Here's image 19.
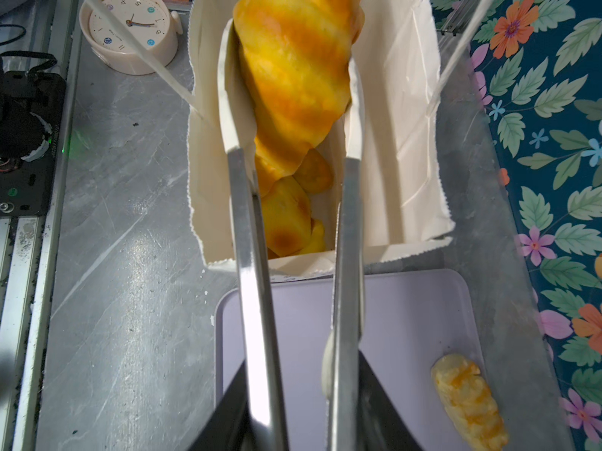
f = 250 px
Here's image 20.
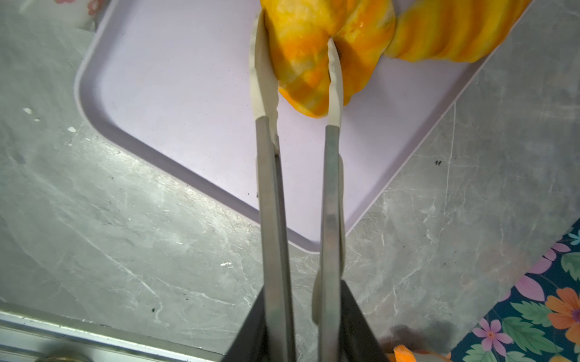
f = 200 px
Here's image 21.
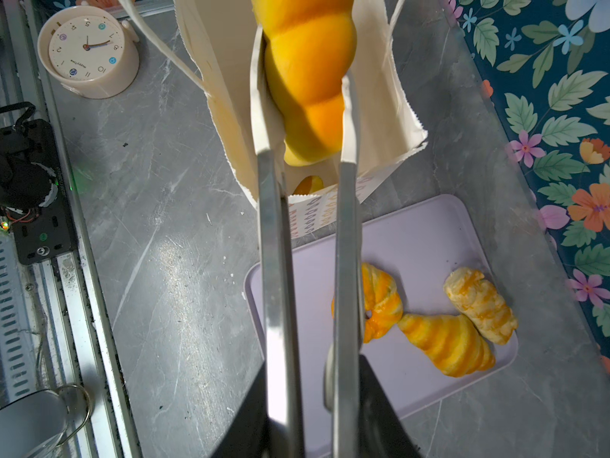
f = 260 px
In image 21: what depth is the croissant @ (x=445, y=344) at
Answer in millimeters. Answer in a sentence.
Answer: Its depth is about 362 mm.
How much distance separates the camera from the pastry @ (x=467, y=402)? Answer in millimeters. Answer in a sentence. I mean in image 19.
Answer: The depth is 331 mm.
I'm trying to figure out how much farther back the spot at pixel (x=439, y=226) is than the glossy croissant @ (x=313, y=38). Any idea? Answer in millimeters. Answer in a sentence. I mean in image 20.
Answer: That's about 169 mm.
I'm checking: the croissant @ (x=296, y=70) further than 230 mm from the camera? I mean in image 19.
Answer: no
